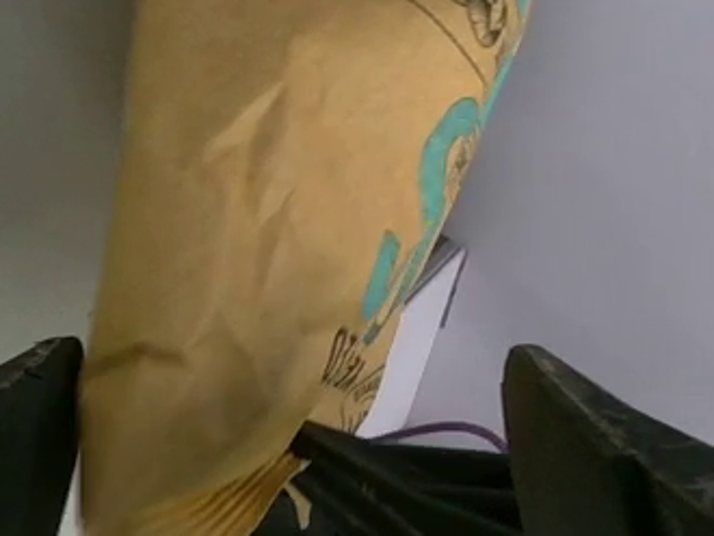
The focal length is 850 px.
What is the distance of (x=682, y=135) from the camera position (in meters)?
0.557

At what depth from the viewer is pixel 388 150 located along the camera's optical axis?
0.549ft

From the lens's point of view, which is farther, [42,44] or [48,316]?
[48,316]

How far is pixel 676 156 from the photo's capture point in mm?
567

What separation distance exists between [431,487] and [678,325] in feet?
1.472

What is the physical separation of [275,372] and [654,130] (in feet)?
1.536

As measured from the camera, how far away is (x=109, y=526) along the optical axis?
0.475 ft

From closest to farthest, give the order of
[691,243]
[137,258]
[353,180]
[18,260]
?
[137,258] < [353,180] < [18,260] < [691,243]

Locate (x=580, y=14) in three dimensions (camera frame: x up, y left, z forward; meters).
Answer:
(0.163, -0.143, 0.549)

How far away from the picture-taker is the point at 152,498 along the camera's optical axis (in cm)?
14.6

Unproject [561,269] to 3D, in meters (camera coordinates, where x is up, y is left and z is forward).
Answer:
(-0.001, -0.156, 0.658)

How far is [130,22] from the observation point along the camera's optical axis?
235 millimetres

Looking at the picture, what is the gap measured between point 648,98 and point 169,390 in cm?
48.4

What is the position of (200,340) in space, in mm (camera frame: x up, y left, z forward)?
(-13, 27, 147)

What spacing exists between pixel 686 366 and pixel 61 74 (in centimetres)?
54.8

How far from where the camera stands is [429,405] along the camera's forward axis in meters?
0.811

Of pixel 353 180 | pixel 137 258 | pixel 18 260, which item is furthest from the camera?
pixel 18 260

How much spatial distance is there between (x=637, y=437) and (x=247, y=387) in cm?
7.8

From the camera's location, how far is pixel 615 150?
1.920 ft

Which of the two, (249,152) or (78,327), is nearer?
(249,152)

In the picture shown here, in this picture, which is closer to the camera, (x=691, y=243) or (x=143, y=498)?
(x=143, y=498)

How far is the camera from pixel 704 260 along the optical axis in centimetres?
59.4

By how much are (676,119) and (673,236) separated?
3.40 inches
